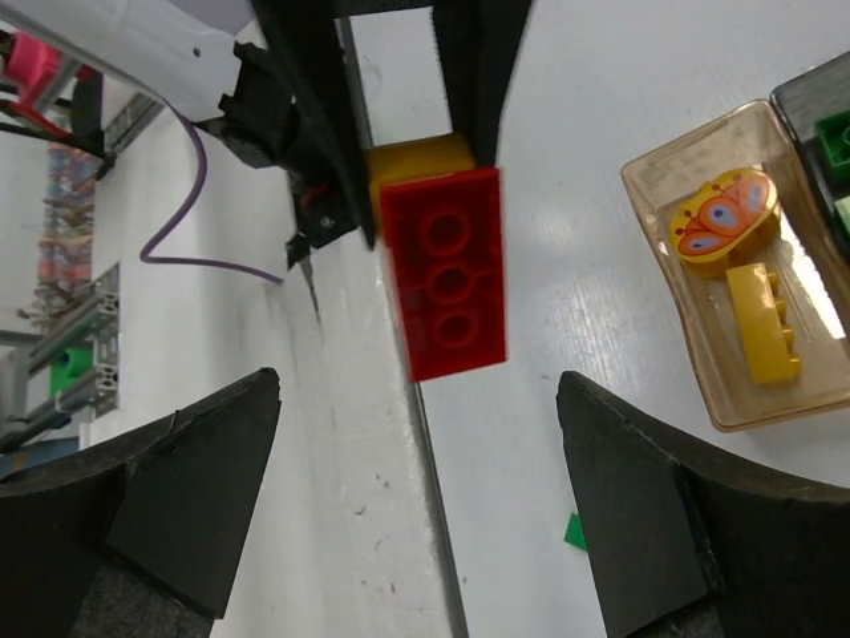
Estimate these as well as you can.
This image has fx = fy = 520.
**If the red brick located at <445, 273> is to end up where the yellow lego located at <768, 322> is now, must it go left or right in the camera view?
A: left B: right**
B

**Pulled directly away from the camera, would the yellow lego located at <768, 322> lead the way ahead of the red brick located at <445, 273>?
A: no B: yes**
B

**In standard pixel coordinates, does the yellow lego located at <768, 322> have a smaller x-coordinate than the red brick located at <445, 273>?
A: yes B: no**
B

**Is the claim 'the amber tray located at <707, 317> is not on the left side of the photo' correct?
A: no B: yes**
B

